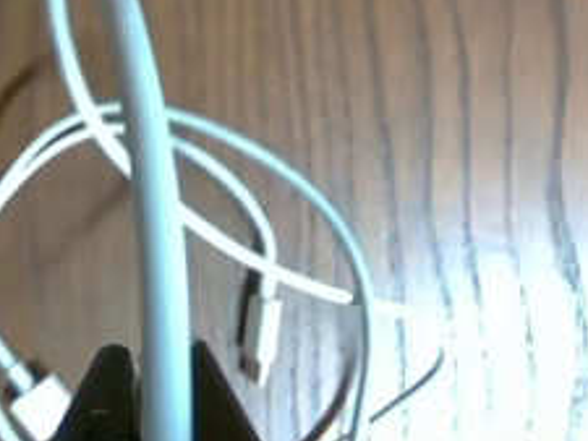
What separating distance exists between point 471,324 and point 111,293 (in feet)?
0.343

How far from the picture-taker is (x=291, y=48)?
0.240 m

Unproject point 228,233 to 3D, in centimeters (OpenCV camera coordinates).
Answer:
(-1.9, 0.3, 24.1)

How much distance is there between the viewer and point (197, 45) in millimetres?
233

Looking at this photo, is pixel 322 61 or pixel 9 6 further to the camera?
pixel 322 61

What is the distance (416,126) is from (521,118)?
0.032m

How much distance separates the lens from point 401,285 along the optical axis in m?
0.256

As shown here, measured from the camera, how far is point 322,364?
25.3cm

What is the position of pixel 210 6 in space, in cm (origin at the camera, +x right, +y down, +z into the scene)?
(-2.3, -6.0, 23.2)

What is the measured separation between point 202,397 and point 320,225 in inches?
6.50

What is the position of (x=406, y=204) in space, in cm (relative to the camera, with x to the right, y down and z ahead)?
(3.1, -0.5, 25.3)

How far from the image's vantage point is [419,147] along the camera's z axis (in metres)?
0.252

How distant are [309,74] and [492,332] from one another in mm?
92

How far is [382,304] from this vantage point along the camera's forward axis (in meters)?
0.255

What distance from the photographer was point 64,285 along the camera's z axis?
231mm

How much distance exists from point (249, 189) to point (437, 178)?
2.16 inches

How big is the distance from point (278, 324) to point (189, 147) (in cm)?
5.6

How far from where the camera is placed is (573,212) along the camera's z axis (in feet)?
0.874

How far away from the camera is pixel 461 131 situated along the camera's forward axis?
0.255 m

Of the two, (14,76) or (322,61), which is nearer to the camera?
(14,76)
